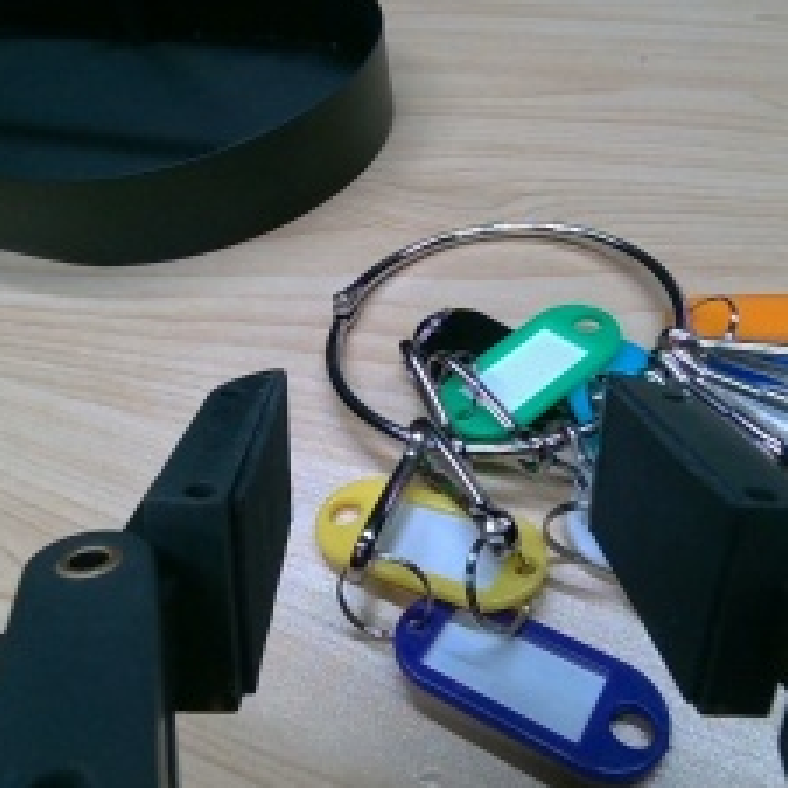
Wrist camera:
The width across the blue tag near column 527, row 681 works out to 2cm.
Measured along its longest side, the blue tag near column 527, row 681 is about 5cm.
